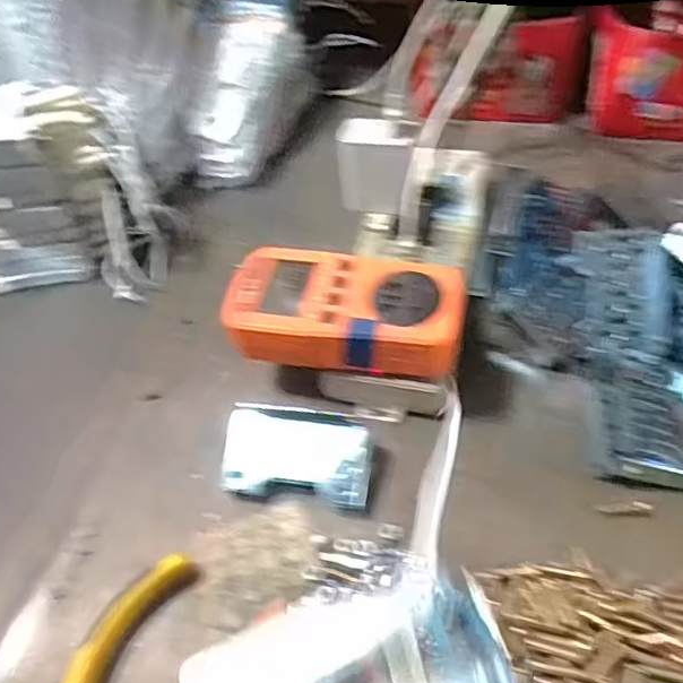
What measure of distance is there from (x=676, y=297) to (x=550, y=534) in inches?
6.20

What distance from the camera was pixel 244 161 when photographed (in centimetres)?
51.7

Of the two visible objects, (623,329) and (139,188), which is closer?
(623,329)

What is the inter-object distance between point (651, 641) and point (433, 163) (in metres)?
0.33

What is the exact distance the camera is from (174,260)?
0.48m

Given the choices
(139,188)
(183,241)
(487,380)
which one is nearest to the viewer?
(487,380)

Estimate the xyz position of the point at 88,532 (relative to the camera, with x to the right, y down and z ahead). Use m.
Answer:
(-0.139, 0.105, 0.345)

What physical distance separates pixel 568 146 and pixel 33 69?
0.41 meters

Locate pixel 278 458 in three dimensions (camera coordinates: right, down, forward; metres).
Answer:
(-0.036, 0.067, 0.360)

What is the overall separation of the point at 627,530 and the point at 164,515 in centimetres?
24.7

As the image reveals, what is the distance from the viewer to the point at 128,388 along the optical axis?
408mm

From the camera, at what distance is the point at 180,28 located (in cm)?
51.6

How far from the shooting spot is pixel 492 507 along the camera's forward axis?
34.1cm

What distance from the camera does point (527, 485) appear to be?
348 millimetres

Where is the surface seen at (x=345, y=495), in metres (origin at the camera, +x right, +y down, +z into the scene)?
(0.002, 0.085, 0.348)

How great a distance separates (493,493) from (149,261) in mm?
299

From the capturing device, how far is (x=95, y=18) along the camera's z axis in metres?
0.45

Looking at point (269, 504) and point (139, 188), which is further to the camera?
point (139, 188)

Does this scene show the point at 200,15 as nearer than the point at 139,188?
No

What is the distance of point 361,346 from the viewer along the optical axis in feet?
1.12

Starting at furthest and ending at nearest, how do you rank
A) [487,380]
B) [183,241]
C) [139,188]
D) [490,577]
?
[183,241] > [139,188] > [487,380] > [490,577]

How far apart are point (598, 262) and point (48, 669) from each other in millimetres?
367

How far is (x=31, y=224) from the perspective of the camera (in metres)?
0.43
